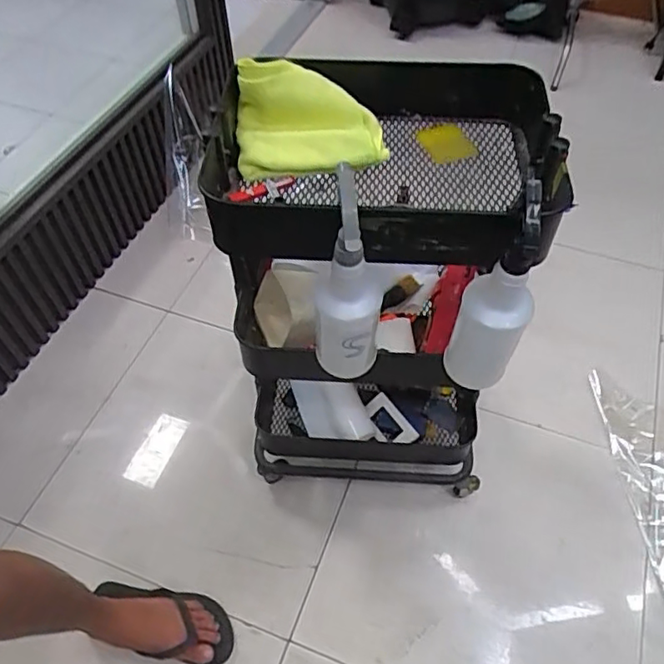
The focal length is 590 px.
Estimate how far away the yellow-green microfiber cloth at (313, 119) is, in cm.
79.8
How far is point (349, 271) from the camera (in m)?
0.69
